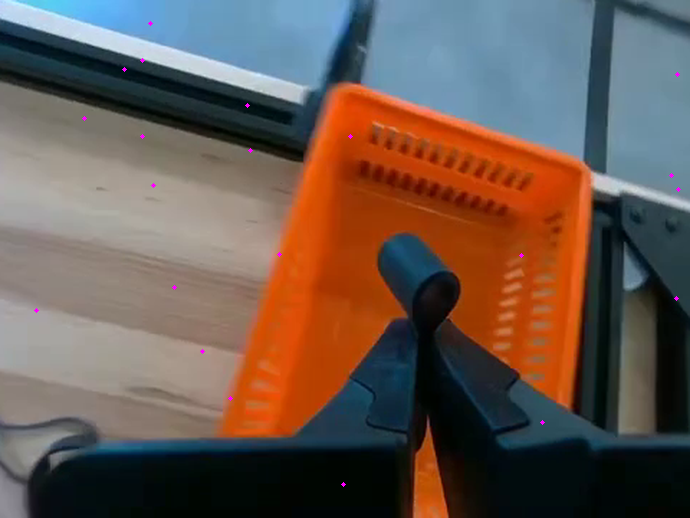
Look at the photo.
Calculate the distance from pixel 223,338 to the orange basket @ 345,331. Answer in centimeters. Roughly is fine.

About 5 cm.

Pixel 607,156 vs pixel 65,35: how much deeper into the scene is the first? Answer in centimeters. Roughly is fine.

105 cm.

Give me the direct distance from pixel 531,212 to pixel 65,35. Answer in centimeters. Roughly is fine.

Straight line: 24 cm.

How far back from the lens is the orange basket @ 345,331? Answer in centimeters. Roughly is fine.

It's about 21 cm away.

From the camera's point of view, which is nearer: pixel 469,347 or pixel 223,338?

Pixel 469,347, I think.

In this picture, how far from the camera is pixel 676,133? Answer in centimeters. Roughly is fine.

Maybe 137 cm.

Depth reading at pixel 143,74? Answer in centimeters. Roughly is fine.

22 cm or so.

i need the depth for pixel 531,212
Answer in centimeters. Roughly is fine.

Somewhere near 22 cm.

